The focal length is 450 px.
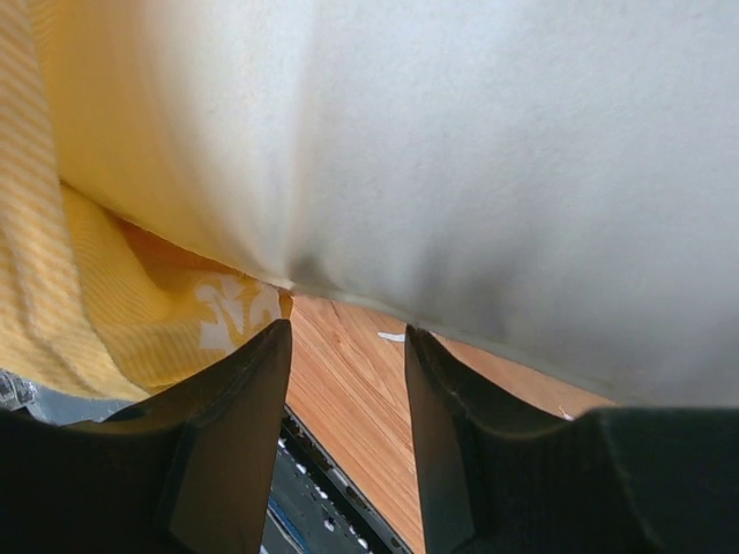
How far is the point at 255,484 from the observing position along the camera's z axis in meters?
0.10

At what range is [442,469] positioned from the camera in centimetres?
8.1

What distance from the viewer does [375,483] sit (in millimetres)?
246

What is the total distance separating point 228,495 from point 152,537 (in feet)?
0.07

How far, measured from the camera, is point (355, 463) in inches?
9.94

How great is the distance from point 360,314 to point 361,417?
0.06m

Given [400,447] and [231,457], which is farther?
[400,447]

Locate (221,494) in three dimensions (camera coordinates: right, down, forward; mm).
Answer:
(-26, 39, 79)

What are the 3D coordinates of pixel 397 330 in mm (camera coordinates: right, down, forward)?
(14, 25, 201)

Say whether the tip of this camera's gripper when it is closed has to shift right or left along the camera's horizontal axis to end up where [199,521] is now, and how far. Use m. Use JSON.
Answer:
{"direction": "left", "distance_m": 0.020}

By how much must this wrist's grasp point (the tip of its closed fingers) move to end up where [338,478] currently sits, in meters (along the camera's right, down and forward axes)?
(-0.010, 0.106, 0.125)

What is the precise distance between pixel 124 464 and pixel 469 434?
4.4 centimetres

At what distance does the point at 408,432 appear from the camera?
0.715 feet

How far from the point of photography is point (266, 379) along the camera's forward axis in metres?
0.11

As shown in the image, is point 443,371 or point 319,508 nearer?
point 443,371

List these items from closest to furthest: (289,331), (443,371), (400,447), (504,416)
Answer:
1. (504,416)
2. (443,371)
3. (289,331)
4. (400,447)

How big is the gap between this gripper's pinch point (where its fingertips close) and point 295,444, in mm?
172

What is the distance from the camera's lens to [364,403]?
0.23 m

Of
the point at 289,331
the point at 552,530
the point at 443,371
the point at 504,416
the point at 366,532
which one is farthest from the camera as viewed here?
the point at 366,532

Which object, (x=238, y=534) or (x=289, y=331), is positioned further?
(x=289, y=331)

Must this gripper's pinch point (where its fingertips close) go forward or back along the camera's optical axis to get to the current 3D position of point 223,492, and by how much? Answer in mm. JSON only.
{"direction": "back", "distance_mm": 69}

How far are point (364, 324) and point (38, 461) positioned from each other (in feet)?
0.58

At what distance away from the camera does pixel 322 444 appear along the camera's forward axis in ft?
0.87

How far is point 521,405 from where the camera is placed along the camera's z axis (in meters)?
0.08

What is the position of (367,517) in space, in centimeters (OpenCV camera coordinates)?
(0.1, 14.7, 26.9)

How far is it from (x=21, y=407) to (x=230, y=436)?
0.77 metres

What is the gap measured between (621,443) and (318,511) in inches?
11.92
